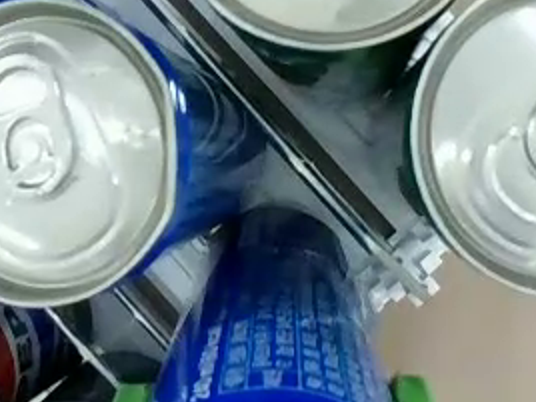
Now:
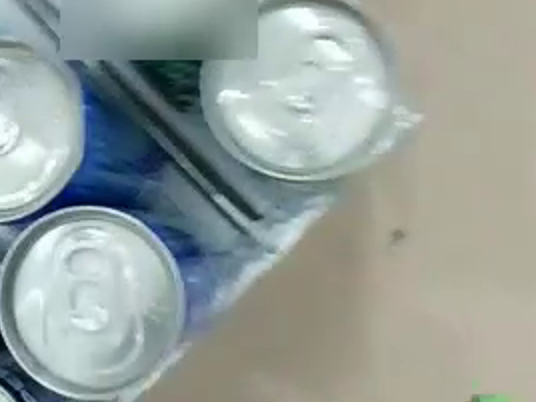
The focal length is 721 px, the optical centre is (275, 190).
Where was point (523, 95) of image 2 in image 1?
out of view
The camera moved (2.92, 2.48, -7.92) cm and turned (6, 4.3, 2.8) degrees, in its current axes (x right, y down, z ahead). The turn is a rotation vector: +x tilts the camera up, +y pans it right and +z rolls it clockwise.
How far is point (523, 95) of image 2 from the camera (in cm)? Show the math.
Same point in image 1: out of view, so can't triangulate
Depth ≈ 33.1 cm
